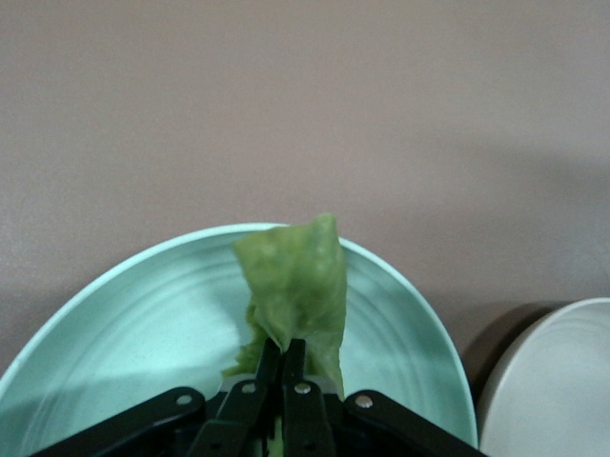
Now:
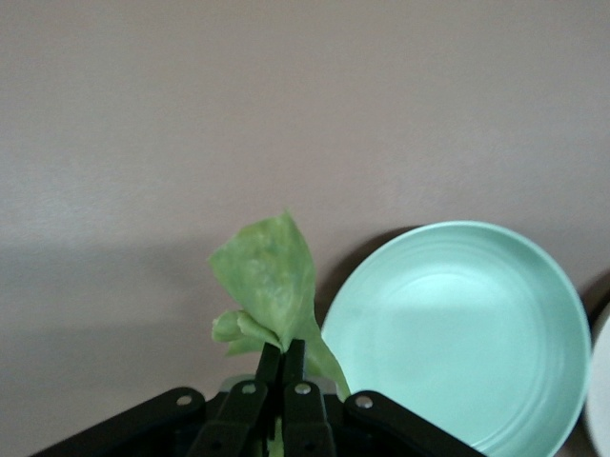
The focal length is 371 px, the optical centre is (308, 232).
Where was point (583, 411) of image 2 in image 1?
out of view
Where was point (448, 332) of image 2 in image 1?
hidden
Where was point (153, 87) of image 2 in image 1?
out of view
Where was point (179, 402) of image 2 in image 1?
on the gripper
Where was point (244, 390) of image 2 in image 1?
on the gripper
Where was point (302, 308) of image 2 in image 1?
moved
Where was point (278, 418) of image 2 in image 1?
on the gripper
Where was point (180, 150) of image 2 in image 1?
out of view
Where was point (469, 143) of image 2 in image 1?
[323, 118]
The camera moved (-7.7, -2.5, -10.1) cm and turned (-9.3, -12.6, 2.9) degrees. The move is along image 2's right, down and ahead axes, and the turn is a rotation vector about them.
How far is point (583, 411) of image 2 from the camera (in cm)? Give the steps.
In image 1: out of view, so can't triangulate
Depth ≈ 28.2 cm
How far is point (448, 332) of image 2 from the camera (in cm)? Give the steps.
In image 1: hidden, so can't triangulate
Depth ≈ 27.4 cm
